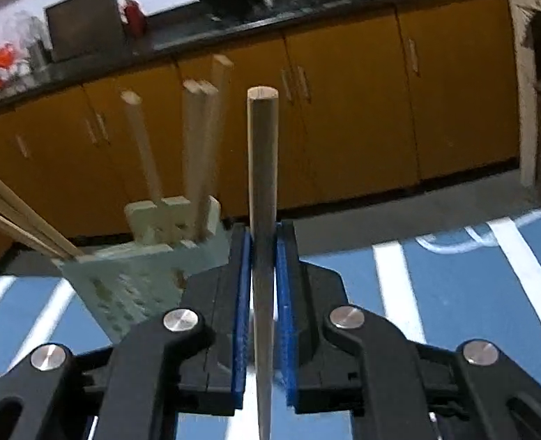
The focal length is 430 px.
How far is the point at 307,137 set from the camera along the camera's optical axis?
1495 millimetres

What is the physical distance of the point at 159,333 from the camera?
78 mm

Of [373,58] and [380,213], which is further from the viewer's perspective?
[380,213]

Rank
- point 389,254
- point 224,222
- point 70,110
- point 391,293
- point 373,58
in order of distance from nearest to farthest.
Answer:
point 391,293 → point 389,254 → point 373,58 → point 70,110 → point 224,222

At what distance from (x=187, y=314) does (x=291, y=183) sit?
1.539 meters

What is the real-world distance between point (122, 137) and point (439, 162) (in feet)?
3.937

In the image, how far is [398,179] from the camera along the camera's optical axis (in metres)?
1.572

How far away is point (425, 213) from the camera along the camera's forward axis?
148.5 centimetres

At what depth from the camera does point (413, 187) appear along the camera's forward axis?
5.323 feet

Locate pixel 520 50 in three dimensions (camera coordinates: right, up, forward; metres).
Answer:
(0.836, 0.514, 1.167)

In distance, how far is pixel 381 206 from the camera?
1610 millimetres

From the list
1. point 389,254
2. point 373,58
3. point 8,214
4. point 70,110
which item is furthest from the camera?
point 70,110

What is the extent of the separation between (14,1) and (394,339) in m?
2.500

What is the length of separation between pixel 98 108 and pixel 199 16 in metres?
0.672

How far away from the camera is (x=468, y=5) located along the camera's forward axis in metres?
1.174

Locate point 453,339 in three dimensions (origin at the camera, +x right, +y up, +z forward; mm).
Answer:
(153, -107, 335)

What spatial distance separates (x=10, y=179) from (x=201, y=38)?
3.736ft

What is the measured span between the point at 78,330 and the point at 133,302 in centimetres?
16.9

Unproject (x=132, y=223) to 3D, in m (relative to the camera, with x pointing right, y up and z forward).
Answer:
(-0.119, -0.006, 0.360)

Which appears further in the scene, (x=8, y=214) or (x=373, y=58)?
(x=373, y=58)

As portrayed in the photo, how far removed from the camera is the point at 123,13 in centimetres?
180.3

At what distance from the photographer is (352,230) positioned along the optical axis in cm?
153.1

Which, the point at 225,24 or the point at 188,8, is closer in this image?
the point at 225,24
